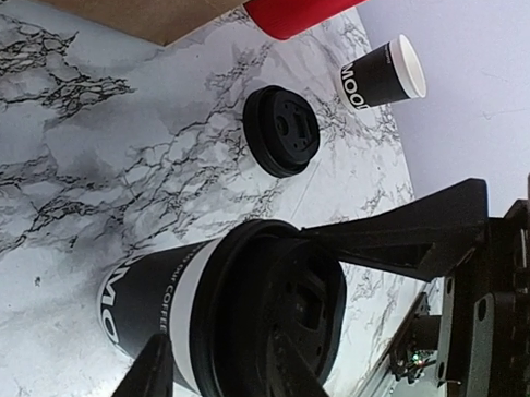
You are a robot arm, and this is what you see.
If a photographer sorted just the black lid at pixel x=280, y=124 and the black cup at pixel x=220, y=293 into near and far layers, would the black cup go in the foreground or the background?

the foreground

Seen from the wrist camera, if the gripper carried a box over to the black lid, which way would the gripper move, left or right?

right

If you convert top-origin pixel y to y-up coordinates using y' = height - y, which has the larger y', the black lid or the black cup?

the black lid

